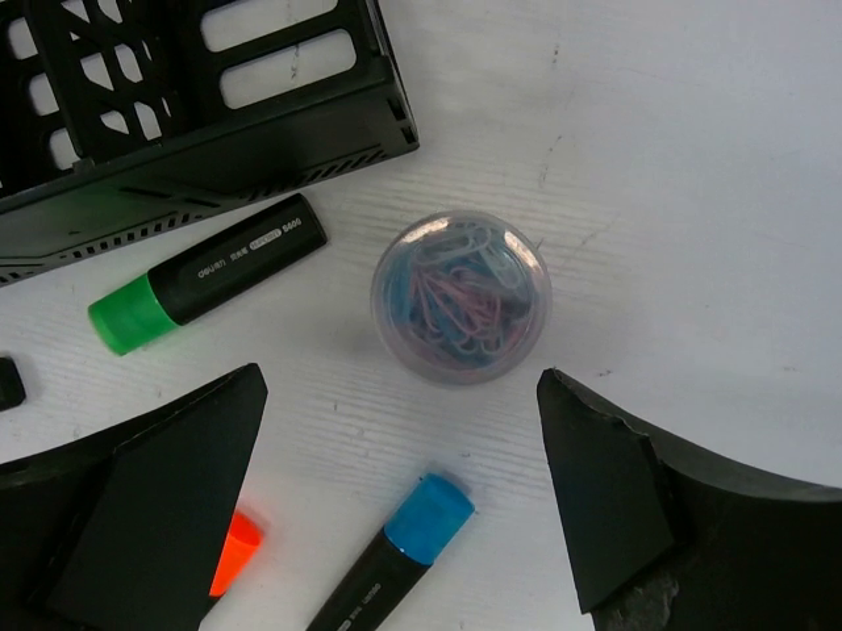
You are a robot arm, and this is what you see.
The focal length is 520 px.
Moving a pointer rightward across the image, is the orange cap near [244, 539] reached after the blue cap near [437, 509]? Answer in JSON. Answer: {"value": "no"}
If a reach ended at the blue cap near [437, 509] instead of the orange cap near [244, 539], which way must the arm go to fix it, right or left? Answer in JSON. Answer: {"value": "left"}
